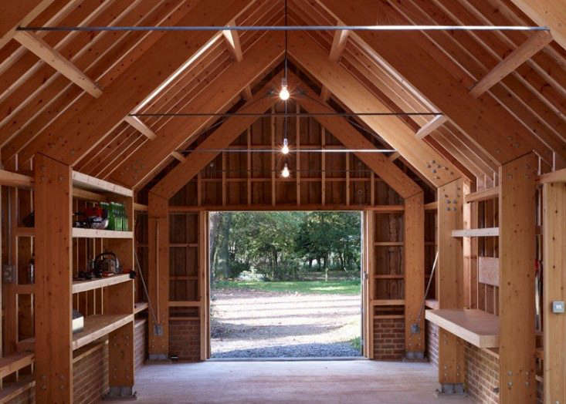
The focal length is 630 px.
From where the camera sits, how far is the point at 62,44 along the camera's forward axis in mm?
5406

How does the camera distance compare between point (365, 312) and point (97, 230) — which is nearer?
point (97, 230)

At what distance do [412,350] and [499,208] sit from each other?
222 inches

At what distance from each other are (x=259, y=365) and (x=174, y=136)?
4513 mm

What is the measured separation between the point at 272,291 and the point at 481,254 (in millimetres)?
14757

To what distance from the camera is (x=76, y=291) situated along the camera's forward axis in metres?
6.42

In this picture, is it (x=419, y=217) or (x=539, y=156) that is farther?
(x=419, y=217)

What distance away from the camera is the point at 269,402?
844 centimetres

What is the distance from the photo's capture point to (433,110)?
7863mm

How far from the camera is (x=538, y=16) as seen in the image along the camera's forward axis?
4152mm

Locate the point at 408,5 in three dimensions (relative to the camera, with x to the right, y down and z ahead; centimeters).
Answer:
(126, -199, 636)

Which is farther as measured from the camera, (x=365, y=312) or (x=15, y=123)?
(x=365, y=312)

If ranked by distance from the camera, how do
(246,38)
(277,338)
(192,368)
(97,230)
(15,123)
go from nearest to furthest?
1. (15,123)
2. (97,230)
3. (246,38)
4. (192,368)
5. (277,338)

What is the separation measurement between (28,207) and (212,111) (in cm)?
303

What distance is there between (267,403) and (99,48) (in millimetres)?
5029

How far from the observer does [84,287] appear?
6645mm

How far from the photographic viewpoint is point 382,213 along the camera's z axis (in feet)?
38.3

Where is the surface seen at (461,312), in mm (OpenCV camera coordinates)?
(2388, 1483, 8430)

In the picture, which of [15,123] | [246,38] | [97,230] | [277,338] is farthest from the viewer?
[277,338]

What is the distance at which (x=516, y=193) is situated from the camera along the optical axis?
625 cm

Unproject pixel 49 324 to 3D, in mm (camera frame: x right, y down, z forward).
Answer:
(-2292, 1199, 6168)

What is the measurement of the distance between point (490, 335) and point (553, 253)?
40.9 inches

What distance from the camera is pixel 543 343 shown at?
615 centimetres
